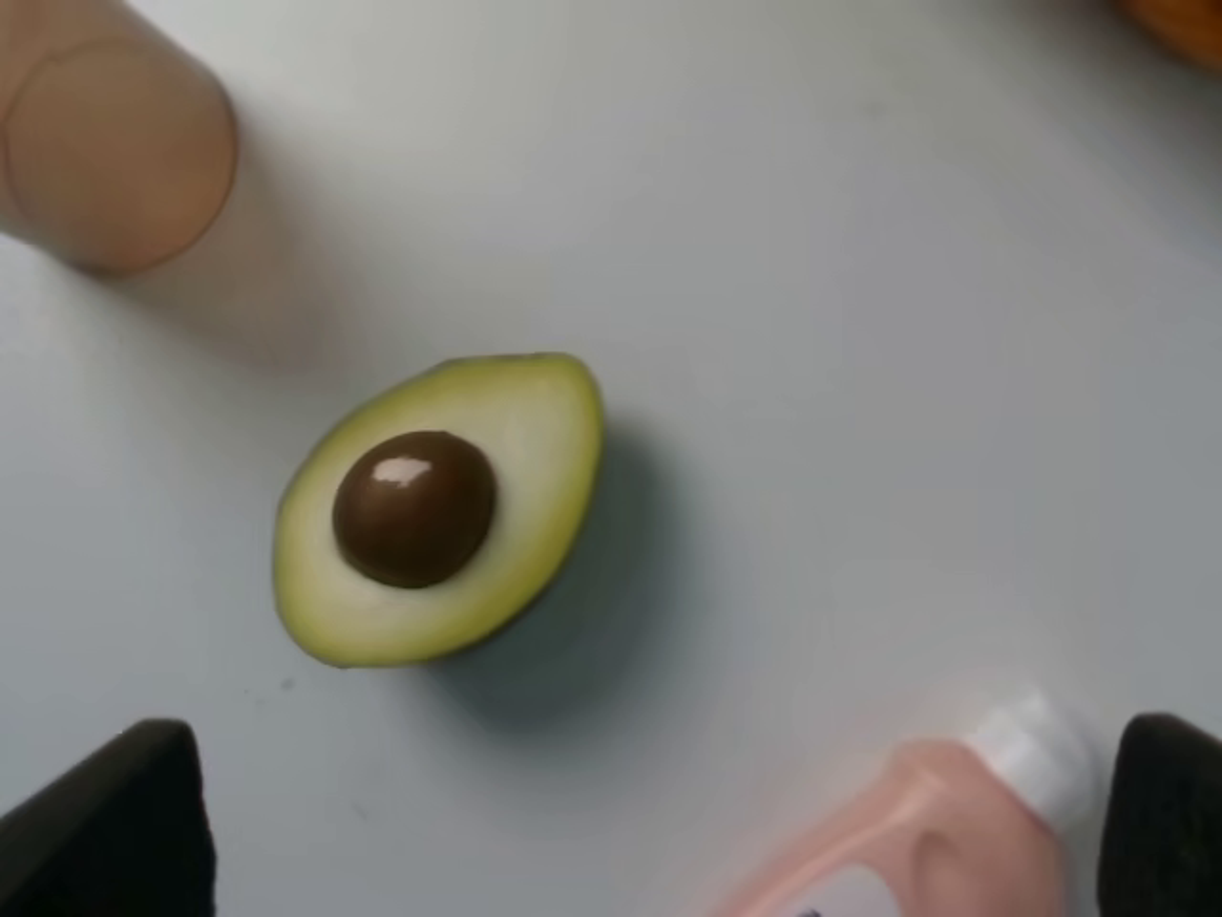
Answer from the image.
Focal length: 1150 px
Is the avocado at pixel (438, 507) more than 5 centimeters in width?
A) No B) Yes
B)

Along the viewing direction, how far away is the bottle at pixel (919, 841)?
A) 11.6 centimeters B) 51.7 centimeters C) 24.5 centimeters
C)

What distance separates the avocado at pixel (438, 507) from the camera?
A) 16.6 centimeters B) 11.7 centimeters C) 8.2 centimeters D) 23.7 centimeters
D)

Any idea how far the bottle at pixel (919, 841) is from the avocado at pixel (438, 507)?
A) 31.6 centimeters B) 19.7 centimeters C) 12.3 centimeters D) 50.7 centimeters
C)

